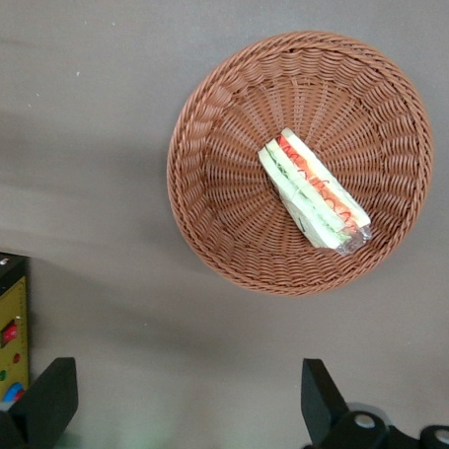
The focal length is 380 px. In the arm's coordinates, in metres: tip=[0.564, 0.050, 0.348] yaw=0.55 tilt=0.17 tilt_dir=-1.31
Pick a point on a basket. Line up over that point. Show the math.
Basket: at (198, 196)
Spot straight below the gripper: (221, 197)
Offset right in the image: about -0.028 m
Offset up in the image: about 0.003 m
Image right, in the arm's axes = (cos(yaw), sin(yaw)) = (cos(0.55), sin(0.55)) = (0.853, 0.523)
Image up, in the arm's axes = (-sin(yaw), cos(yaw)) = (-0.523, 0.853)
Move = offset right * image right + offset up * image up = -0.028 * (0.853, 0.523) + 0.003 * (-0.523, 0.853) = (-0.025, -0.012) m
New position = tip + move = (0.564, 0.050) + (-0.025, -0.012) = (0.539, 0.038) m
Distance to move = sqrt((-0.025)^2 + (-0.012)^2) = 0.028 m
Lined up before the move (within 0.02 m)? 0.028 >= 0.02, so no
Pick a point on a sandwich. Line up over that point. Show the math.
Sandwich: at (312, 191)
Spot straight below the gripper: (221, 197)
Offset right in the image: about 0.096 m
Offset up in the image: about 0.021 m
Image right, in the arm's axes = (cos(yaw), sin(yaw)) = (cos(0.55), sin(0.55)) = (0.853, 0.523)
Image up, in the arm's axes = (-sin(yaw), cos(yaw)) = (-0.523, 0.853)
Move = offset right * image right + offset up * image up = 0.096 * (0.853, 0.523) + 0.021 * (-0.523, 0.853) = (0.071, 0.068) m
New position = tip + move = (0.564, 0.050) + (0.071, 0.068) = (0.635, 0.118) m
Distance to move = sqrt(0.071^2 + 0.068^2) = 0.098 m
Lined up before the move (within 0.02 m)? 0.098 >= 0.02, so no
